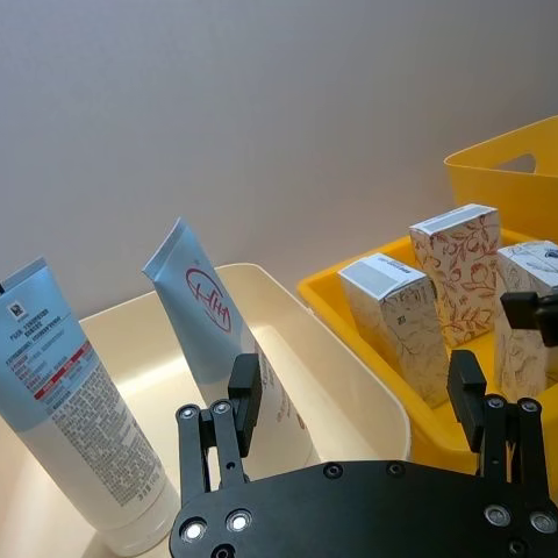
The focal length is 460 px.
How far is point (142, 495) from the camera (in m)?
0.264
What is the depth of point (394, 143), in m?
0.496
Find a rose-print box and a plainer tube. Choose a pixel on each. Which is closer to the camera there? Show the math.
Rose-print box: pixel (455, 244), depth: about 34.4 cm
Plainer tube: pixel (34, 363), depth: about 22.5 cm
Compare the depths: 22.5 < 34.4
Closer to the camera: plainer tube
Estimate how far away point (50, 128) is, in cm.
38.4
